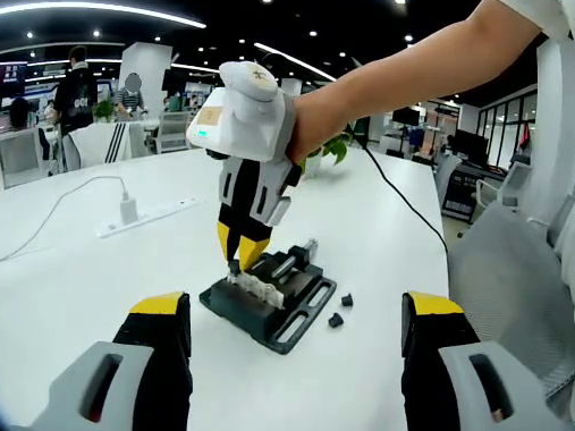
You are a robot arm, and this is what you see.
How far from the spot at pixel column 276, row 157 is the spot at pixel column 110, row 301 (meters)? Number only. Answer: 0.291
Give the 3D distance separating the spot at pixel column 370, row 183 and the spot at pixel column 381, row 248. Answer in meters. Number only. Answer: 0.556
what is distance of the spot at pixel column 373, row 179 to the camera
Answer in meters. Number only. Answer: 1.017
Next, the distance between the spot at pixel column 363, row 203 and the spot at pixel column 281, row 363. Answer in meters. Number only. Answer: 0.580
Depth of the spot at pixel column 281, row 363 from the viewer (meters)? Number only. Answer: 0.225
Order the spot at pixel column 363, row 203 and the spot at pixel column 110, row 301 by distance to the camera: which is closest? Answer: spot at pixel column 110, row 301
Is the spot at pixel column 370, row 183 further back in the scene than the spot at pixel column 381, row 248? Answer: Yes.
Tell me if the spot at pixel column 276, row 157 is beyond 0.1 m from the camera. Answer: Yes.
